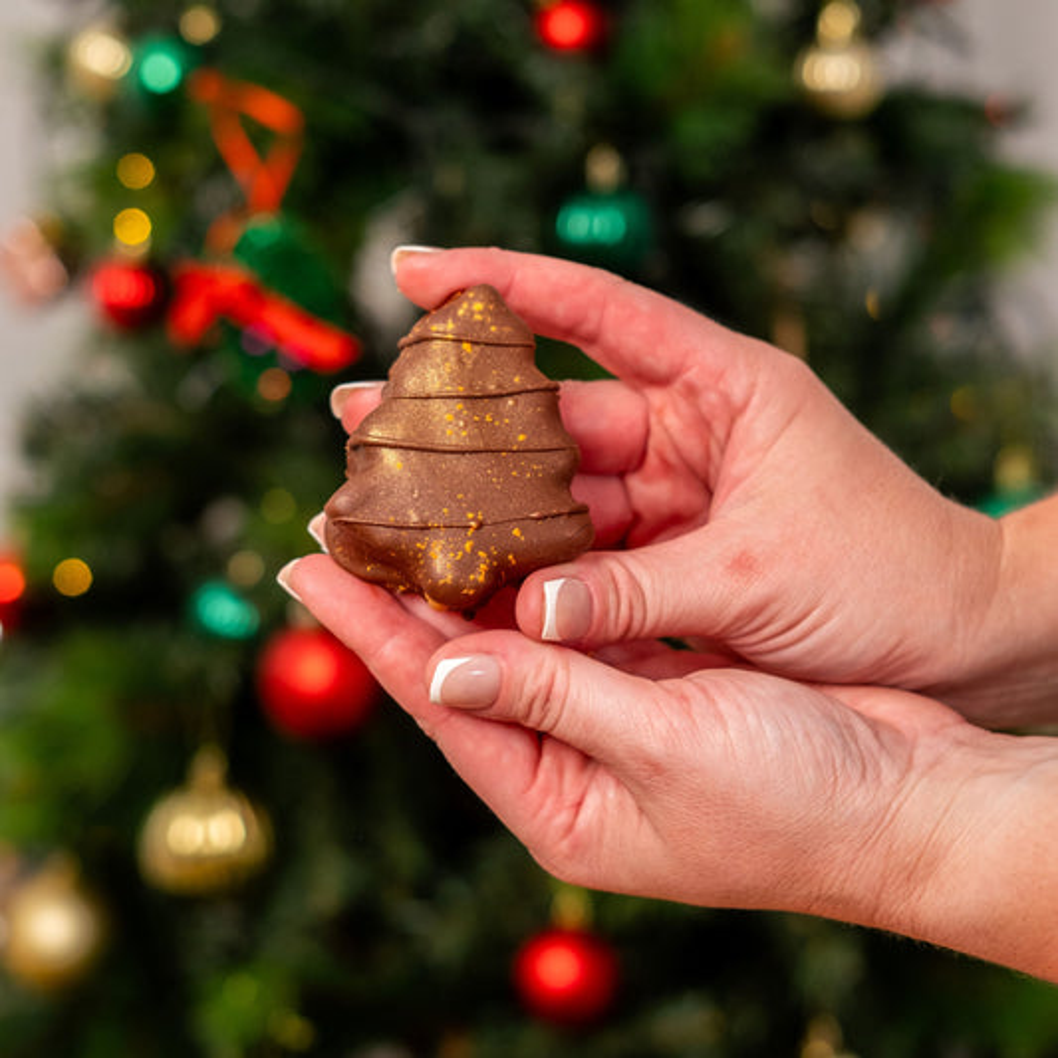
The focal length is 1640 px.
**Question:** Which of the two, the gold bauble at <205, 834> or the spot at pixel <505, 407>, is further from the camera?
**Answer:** the gold bauble at <205, 834>

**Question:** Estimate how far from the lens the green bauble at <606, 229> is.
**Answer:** 68.5 centimetres

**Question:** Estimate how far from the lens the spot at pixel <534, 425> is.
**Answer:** 57.2 centimetres

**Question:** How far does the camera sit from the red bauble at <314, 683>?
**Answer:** 70.3 centimetres

